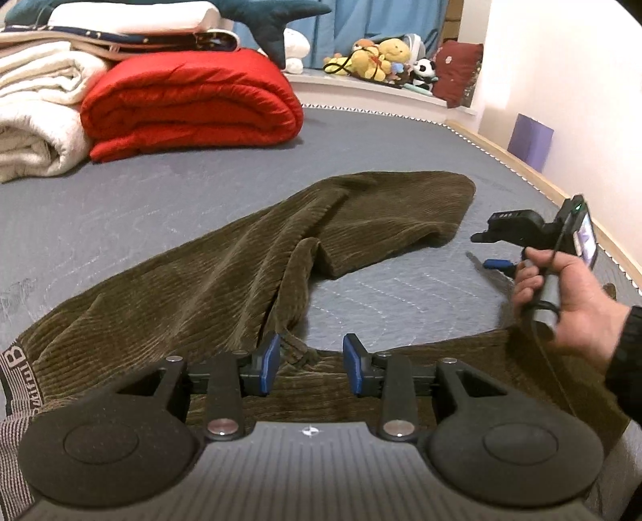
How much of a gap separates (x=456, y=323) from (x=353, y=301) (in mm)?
138

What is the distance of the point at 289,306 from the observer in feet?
0.939

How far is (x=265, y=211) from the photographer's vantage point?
0.450 meters

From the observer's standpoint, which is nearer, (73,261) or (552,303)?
(552,303)

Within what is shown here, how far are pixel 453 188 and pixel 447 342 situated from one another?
425 millimetres

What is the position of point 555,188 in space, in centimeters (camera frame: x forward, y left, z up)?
(77.7, -86.4, 28.1)

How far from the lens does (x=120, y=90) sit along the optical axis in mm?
501

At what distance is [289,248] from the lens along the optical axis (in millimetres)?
339

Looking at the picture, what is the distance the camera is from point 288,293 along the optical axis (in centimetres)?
29.5

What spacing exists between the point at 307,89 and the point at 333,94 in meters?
0.116

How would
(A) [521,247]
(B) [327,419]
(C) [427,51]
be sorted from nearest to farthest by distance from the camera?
(B) [327,419], (A) [521,247], (C) [427,51]

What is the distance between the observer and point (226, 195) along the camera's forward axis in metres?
0.521

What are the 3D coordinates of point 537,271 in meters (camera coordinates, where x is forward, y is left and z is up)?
(0.270, -0.255, -0.006)

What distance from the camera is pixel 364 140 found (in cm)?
87.4

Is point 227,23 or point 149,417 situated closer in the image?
point 149,417

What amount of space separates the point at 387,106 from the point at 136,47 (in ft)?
3.503

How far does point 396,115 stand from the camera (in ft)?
4.012

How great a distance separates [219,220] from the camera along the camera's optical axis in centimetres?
46.0

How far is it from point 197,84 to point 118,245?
426 mm

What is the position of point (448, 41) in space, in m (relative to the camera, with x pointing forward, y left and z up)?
(1.119, -0.714, 1.200)

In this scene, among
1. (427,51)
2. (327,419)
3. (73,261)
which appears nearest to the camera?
(327,419)

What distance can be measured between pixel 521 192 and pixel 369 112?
76.2 cm

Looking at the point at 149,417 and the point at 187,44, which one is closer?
the point at 149,417
